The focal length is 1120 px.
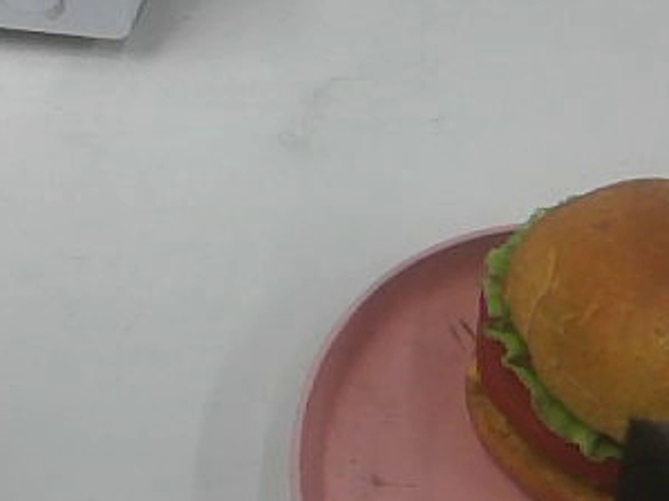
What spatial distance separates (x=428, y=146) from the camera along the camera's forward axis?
0.51 meters

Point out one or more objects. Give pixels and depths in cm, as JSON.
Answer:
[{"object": "counter", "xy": [30, 285], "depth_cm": 44.8}, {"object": "burger", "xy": [663, 341], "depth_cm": 32.8}]

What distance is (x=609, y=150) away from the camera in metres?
0.51

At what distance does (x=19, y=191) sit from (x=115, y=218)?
4.5 cm

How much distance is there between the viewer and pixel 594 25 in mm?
570

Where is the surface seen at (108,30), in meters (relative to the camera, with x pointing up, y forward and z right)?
(0.103, 0.517, -0.106)

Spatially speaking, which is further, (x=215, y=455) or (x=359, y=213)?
(x=359, y=213)

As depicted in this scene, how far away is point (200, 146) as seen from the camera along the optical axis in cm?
50.2

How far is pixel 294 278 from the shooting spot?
1.498 ft

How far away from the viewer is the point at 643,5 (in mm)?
583

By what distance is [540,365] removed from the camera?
35.0cm

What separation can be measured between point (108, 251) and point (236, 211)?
2.25 inches

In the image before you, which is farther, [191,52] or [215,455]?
[191,52]

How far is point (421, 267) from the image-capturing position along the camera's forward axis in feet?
1.40

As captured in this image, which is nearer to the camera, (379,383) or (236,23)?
(379,383)

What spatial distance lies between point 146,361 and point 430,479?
11.6cm

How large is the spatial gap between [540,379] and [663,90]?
9.52 inches

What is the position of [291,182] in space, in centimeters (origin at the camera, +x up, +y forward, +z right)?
(3.0, 49.0, -1.9)
